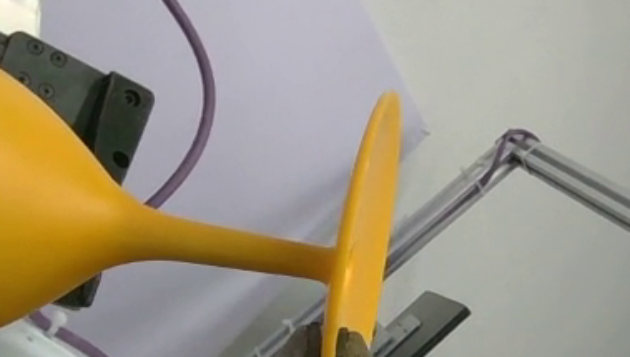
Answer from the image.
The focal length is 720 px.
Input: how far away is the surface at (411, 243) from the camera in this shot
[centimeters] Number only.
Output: 91.5
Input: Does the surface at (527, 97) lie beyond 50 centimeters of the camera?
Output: Yes
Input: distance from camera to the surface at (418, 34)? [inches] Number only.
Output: 38.2
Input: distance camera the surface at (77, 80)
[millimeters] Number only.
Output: 318
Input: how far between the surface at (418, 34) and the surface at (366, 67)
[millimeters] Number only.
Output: 107
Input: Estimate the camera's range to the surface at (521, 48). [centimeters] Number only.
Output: 106.8
